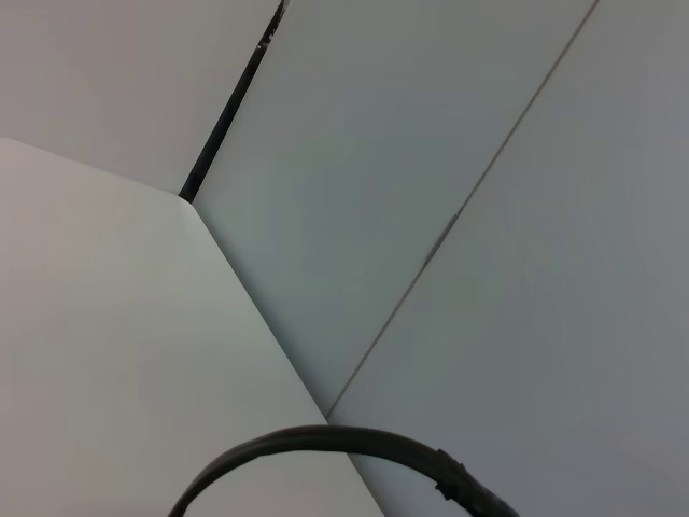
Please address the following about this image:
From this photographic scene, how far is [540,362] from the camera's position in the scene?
1.403 ft

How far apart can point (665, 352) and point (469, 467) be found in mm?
154

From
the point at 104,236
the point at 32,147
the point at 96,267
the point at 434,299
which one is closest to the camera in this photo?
the point at 434,299

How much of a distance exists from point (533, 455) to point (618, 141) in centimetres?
20.7

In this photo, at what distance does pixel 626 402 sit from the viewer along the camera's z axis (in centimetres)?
38.2

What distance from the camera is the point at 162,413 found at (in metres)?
0.446

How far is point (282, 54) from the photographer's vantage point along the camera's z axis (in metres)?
0.760

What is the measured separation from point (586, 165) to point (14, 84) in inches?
22.23

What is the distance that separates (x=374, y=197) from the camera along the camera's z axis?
1.913ft

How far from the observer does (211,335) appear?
573 millimetres

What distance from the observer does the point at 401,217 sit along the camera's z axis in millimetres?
553

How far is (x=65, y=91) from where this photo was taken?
697 millimetres

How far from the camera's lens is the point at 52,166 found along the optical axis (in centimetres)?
70.0

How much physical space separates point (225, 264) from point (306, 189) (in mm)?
135

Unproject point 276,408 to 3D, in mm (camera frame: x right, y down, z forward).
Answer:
(-61, 120, 527)

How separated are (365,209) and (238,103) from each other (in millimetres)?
313

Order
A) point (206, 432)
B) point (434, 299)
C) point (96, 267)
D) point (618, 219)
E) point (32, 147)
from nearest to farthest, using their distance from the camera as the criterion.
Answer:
point (618, 219) < point (206, 432) < point (434, 299) < point (96, 267) < point (32, 147)

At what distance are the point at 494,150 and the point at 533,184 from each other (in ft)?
0.159

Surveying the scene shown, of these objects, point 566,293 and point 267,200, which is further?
point 267,200

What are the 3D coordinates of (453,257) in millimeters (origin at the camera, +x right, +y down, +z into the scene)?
(78, -2, 500)

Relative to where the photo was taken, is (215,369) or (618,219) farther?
(215,369)

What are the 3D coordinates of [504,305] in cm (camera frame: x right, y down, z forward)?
(10.7, 3.2, 45.8)

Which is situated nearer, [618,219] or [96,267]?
[618,219]
